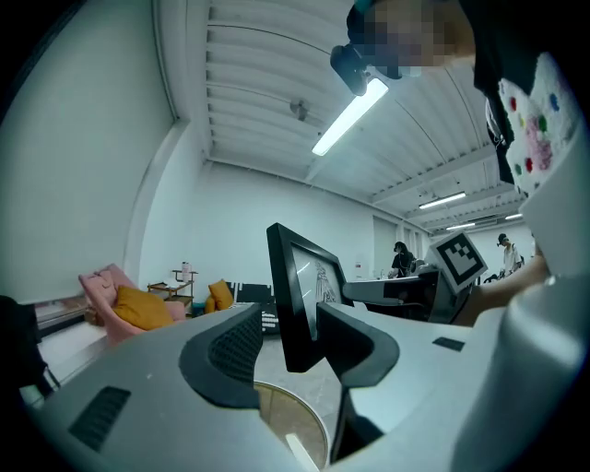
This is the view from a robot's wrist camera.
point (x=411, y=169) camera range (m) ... 1.9
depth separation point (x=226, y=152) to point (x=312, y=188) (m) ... 0.7
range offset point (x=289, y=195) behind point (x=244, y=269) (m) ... 0.5
